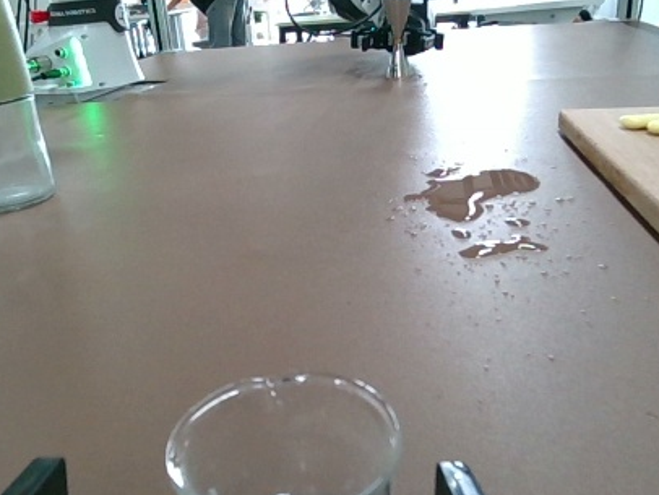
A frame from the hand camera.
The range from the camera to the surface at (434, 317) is 0.294 metres.
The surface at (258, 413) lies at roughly 0.220 metres from the camera.
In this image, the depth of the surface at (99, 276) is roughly 0.359 metres.
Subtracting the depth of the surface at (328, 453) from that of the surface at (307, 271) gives 0.138 metres.
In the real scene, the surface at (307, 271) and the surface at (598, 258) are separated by 0.155 metres, point to point.
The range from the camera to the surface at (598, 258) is 0.340 metres.
